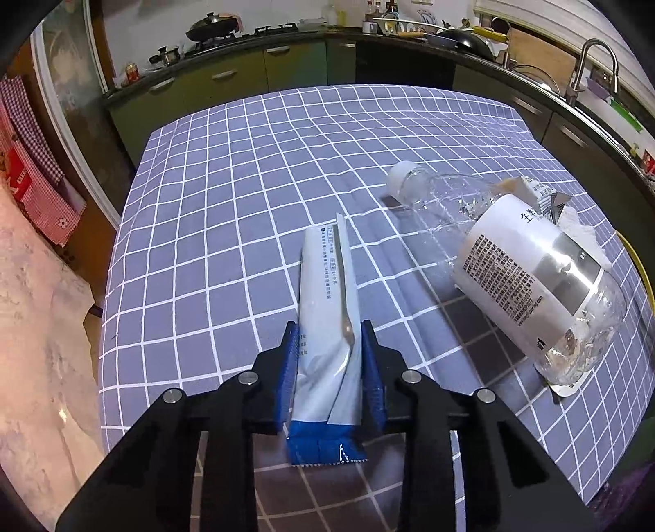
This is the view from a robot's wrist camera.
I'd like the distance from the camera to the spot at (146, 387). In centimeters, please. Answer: 10.4 cm, roughly.
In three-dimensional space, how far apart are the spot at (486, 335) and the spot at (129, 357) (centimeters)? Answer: Straight line: 21.2 cm.
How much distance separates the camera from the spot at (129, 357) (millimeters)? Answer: 113 mm, roughly.
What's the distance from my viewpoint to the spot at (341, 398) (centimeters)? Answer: Its depth is about 9.2 cm.
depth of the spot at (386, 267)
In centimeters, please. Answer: Somewhere near 14.4 cm.
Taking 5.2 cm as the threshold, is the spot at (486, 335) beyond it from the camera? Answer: Yes
